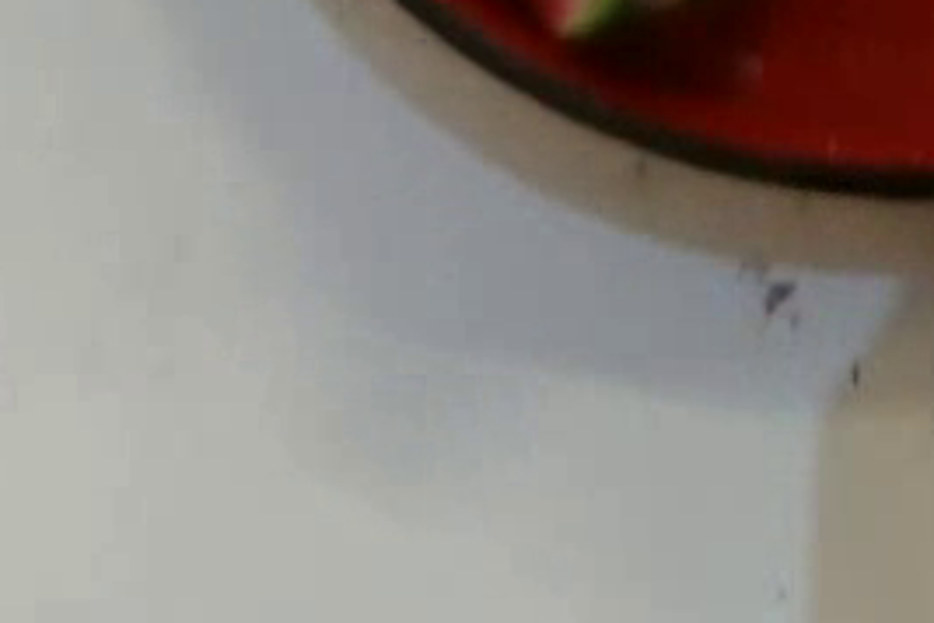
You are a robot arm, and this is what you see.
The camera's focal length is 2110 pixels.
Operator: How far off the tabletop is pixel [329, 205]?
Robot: Roughly 0.0 centimeters
